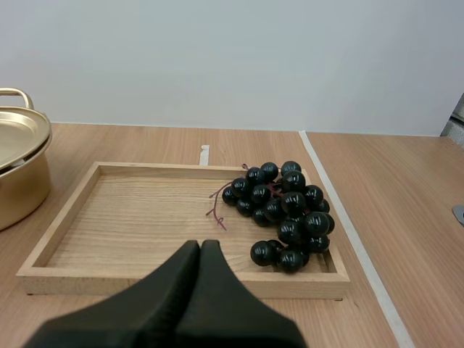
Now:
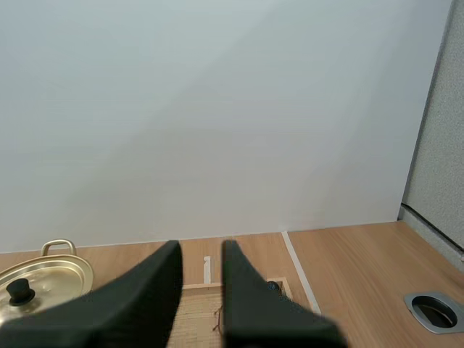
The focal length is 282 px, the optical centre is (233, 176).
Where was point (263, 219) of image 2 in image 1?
[279, 111]
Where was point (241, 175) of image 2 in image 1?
[259, 42]
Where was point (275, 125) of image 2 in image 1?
out of view
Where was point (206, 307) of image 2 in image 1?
[198, 191]
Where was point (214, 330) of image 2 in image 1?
[207, 215]
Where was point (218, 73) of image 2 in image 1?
out of view
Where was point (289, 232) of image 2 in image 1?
[308, 132]
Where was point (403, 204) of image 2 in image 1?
[453, 117]
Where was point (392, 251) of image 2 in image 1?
[435, 163]
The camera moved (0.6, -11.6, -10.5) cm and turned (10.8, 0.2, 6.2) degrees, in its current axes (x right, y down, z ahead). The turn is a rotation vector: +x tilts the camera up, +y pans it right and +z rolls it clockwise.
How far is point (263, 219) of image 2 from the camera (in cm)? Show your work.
Same point in image 1: (279, 111)
Lens distortion: small
With the camera's turn undone = (279, 111) rotated by (-10.8, -0.2, -6.2) degrees = (273, 161)
Parallax in y = 161 - 219 = -58 px
Pixels from centre = 161 - 176 = -15 px
Depth = (focal length * move down - pixels from centre * move ahead) / parallax = (282 * (-11.6) - (-15) * (-10.5)) / (-58) = (-3271.2 - 157.5) / (-58) = -3428.7 / (-58) = 59.1 cm
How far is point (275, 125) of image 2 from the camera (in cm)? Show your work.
Same point in image 1: out of view, so can't triangulate
Estimated depth: about 50.1 cm
